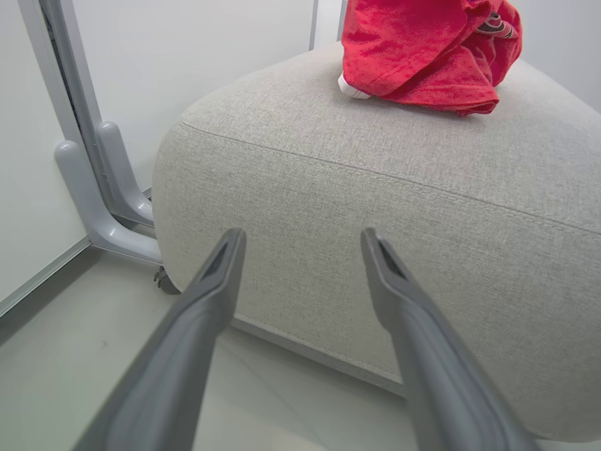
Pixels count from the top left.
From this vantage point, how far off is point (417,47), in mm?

Approx. 270 millimeters

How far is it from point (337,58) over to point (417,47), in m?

Approx. 0.202 meters

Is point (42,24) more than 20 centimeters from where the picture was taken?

Yes

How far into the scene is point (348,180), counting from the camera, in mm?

Approx. 247 millimeters

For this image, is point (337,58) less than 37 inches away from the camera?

Yes

